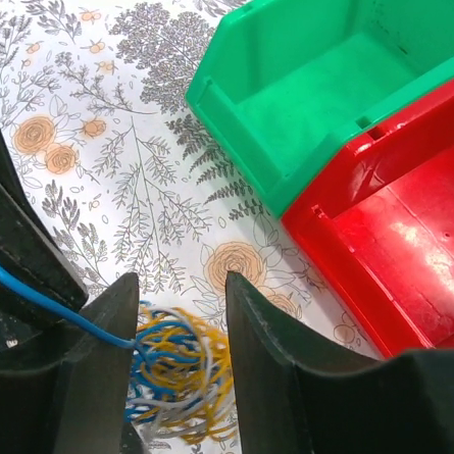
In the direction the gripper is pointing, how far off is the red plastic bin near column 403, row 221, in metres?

about 0.095 metres

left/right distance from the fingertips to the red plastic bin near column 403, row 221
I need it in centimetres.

right by 14.7 centimetres

